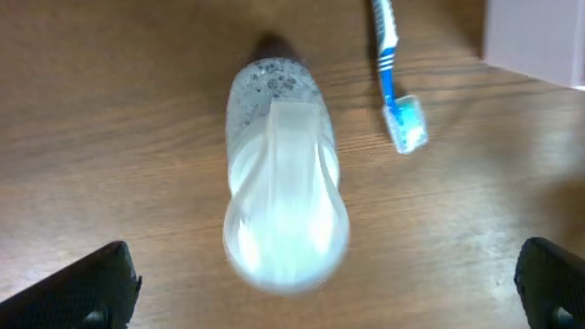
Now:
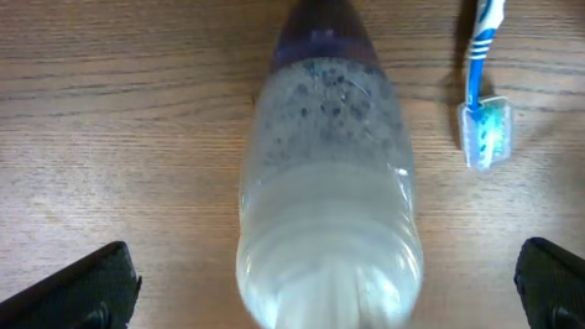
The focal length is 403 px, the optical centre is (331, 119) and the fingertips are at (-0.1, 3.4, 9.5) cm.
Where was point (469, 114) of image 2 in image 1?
[390, 111]
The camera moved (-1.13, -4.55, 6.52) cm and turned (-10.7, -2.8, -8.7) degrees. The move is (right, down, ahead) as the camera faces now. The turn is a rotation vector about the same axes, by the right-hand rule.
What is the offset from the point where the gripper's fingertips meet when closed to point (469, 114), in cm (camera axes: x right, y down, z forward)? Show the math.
In image 1: (390, 111)
Lens distortion: small
With the camera's turn undone = (390, 111) rotated by (10.7, 2.8, 8.7) degrees = (418, 45)
Disparity in y = 45 - 114 = -69 px
Pixels from centre = 45 - 119 = -74 px
Depth = (focal length * move down - pixels from centre * move ahead) / disparity = (403 * (-4.55) - (-74) * 6.52) / (-69) = (-1833.65 - (-482.48)) / (-69) = -1351.17 / (-69) = 19.6 cm
Right of the camera = (x - centre x) * depth / focal length = (469 - 331) * 19.6 / 403 = 6.7 cm
Down from the camera = (y - centre y) * depth / focal length = (114 - 119) * 19.6 / 403 = -0.2 cm
Offset = (right, down, depth) - fingertips = (6.7, -0.2, 19.6) - (-0.1, 3.4, 9.5) = (6.8, -3.6, 10.1) cm
Between the fingers? no
